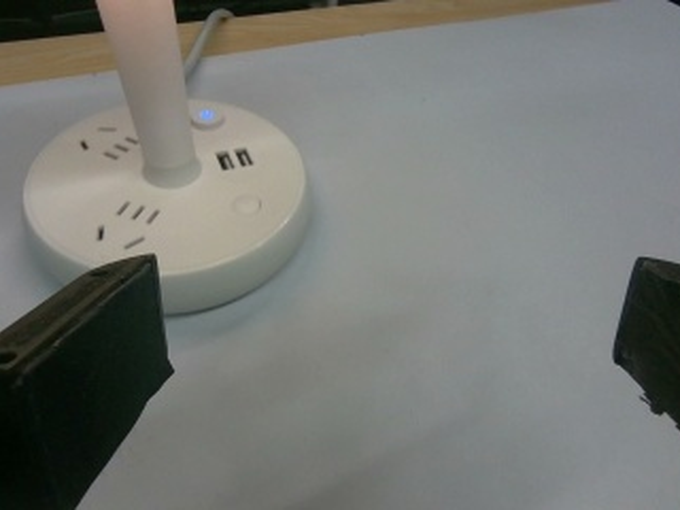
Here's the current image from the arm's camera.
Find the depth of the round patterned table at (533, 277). Round patterned table not found
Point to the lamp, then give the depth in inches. (166, 196), 7.3 in
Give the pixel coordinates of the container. Not found
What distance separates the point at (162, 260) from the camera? 6.5 in
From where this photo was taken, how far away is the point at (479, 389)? 7.0 in
